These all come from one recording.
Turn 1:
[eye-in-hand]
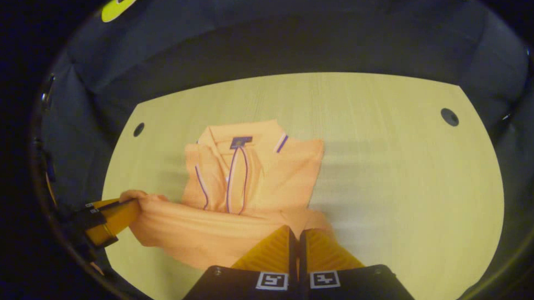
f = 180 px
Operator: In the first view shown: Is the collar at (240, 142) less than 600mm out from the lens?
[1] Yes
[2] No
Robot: 1
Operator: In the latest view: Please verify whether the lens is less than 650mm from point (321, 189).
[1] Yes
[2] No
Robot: 1
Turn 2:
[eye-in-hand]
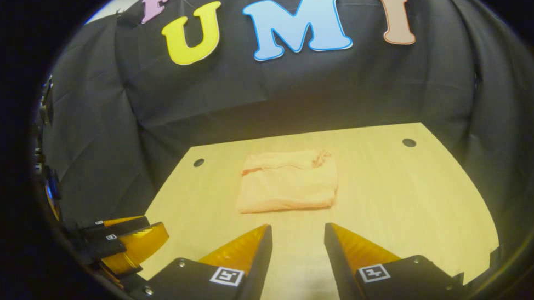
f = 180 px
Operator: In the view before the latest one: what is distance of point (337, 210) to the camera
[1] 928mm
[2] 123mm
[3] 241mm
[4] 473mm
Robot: 3
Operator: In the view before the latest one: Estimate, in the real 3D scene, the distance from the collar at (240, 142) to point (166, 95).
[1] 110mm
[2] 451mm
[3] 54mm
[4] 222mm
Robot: 2
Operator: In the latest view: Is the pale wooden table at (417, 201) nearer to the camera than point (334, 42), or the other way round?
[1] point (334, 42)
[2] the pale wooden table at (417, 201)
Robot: 2
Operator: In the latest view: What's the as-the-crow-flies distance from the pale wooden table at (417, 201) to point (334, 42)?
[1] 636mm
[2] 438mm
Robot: 1
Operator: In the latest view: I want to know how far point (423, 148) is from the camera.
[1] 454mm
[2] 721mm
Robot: 1
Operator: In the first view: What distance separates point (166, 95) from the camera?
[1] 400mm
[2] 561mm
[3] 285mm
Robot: 2
